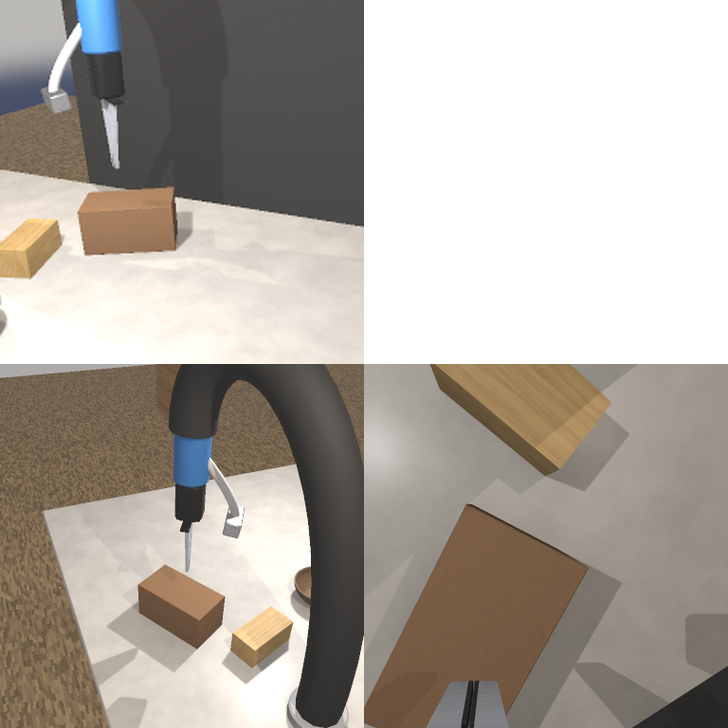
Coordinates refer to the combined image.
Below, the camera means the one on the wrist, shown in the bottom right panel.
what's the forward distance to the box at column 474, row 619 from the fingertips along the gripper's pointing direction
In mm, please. Roughly 53 millimeters ahead of the tips.
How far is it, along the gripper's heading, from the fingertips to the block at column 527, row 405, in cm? 8.4 centimeters along the approach axis.
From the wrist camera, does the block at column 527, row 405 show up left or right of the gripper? Right, judging by the image.
